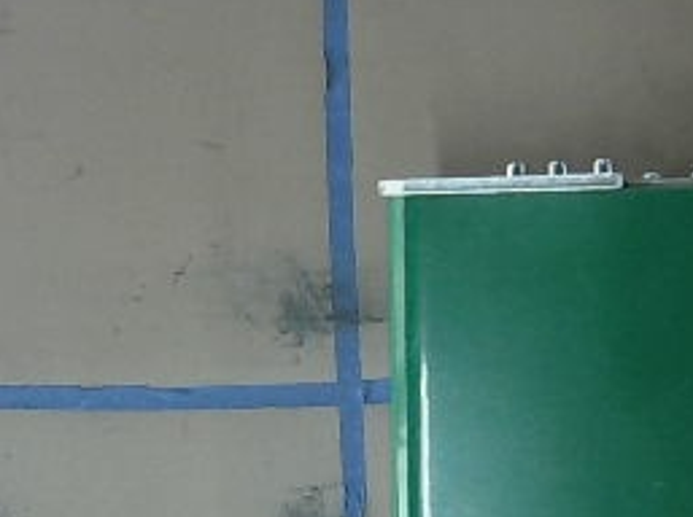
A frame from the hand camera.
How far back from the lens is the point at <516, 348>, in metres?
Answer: 0.421 metres
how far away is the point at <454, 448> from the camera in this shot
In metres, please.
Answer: 0.425 metres
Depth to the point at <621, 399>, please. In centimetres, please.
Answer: 41.3 centimetres
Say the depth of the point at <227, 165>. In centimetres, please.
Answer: 51.6 centimetres
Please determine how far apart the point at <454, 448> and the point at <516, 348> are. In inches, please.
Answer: 1.6 inches
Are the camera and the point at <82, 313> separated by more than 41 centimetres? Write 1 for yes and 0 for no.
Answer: 1
